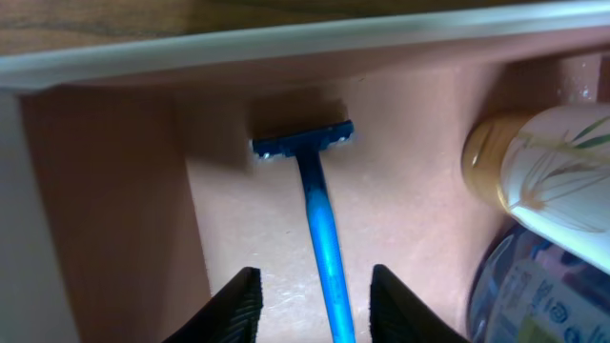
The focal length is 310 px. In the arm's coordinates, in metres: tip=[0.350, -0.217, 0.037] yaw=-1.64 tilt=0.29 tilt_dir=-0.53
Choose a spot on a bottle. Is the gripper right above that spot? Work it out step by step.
Bottle: pixel (537, 155)
Spot straight below the gripper: (291, 226)
Gap right in the picture ≈ 0.080 m
Gap up in the picture ≈ 0.039 m
Picture right, in the arm's axes = (cos(yaw), sin(yaw)) = (cos(-1.64), sin(-1.64)) = (-0.069, -0.998)
Picture up, in the arm's axes = (-sin(yaw), cos(yaw)) = (0.998, -0.069)
Move = gap right · picture right + gap up · picture up = 0.080 · (-0.069, -0.998) + 0.039 · (0.998, -0.069) = (0.033, -0.083) m
Goal = tip + move = (0.350, -0.217) + (0.033, -0.083) = (0.383, -0.300) m
Length of the move = √(0.033² + (-0.083)²) = 0.089 m
Lined up (within 0.02 m)? 0.089 ≥ 0.02, so no
